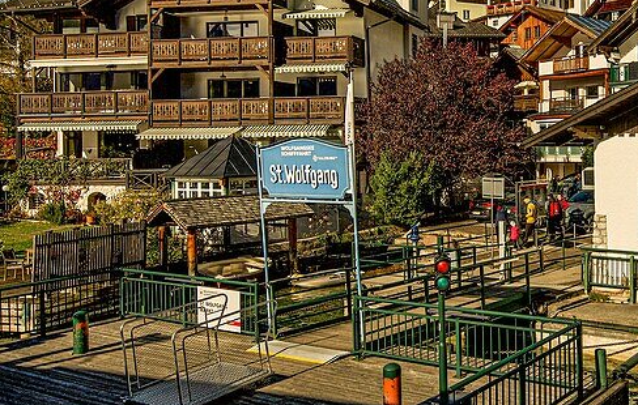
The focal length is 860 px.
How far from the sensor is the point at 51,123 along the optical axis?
143ft

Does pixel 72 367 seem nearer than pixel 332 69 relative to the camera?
Yes

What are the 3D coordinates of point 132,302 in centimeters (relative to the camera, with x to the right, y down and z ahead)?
(-425, 227, 1949)

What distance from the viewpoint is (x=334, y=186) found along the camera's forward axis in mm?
15695

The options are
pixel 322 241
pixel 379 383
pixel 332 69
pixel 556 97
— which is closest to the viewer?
pixel 379 383

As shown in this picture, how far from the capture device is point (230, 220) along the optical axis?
22623 millimetres

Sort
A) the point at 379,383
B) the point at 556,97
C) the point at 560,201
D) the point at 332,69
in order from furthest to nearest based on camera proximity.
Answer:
the point at 556,97, the point at 332,69, the point at 560,201, the point at 379,383

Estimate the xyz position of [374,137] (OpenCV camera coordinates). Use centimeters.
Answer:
(260, -306, 4039)

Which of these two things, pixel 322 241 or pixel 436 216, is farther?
pixel 436 216

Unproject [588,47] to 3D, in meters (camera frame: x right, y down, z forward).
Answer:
(15.77, -9.08, 50.38)

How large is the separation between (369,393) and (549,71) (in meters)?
49.9

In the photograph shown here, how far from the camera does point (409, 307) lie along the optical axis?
586 inches

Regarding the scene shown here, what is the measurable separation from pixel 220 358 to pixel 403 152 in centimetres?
2563

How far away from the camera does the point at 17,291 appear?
23.3 meters

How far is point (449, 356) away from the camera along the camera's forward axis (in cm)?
1584

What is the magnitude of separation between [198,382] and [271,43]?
29.8 meters

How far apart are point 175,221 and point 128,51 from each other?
24854 mm

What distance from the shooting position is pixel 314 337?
55.1 ft

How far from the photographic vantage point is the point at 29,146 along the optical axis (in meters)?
46.4

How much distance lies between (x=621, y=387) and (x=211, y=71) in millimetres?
33767

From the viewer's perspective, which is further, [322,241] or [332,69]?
[332,69]

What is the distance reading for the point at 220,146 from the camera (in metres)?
22.7

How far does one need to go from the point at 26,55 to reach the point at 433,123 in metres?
26.5
